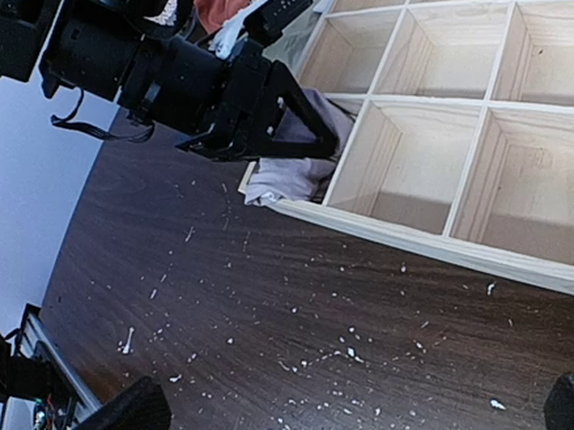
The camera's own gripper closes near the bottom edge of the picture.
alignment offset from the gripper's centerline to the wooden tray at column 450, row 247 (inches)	right by 1.9, then down by 1.3
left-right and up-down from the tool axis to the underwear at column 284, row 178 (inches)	left by 1.9, then down by 1.6
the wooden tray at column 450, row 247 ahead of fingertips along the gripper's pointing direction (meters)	0.119
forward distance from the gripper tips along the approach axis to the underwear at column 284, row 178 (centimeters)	22.3
